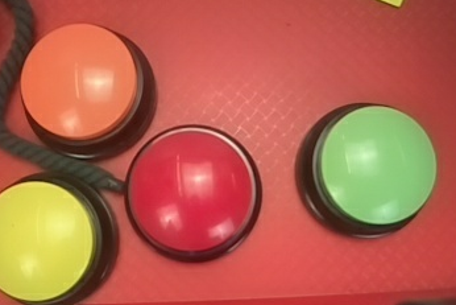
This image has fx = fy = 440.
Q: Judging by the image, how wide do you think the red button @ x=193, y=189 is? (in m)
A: 0.078 m
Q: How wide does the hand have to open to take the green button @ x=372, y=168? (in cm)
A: 7.2 cm
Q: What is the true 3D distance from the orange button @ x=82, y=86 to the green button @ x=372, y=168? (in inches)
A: 7.0 in
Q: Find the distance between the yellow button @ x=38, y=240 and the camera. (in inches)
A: 9.2 in
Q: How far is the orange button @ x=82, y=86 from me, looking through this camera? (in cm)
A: 24.9 cm
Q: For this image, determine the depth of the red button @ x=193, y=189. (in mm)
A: 249 mm
